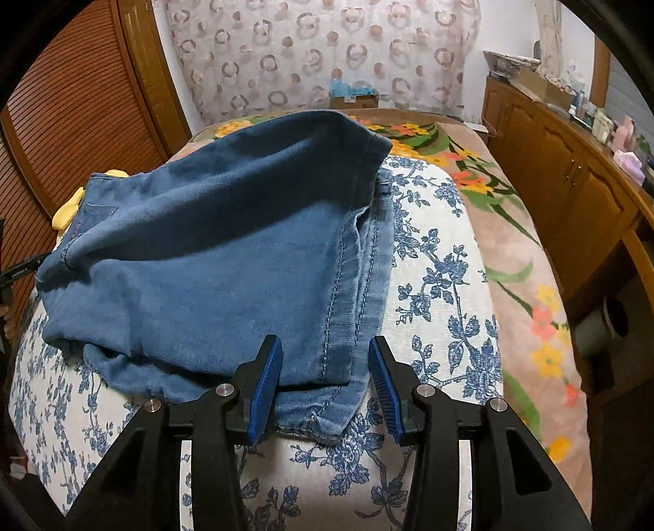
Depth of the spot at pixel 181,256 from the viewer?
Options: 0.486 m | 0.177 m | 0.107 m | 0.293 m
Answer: 0.177 m
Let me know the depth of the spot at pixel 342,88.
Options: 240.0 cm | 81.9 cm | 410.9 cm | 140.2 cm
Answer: 140.2 cm
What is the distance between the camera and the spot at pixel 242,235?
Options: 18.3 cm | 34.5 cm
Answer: 18.3 cm
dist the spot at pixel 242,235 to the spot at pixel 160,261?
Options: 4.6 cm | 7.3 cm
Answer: 7.3 cm
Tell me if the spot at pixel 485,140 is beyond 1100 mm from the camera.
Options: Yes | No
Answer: Yes
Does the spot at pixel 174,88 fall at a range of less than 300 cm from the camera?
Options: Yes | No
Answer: Yes
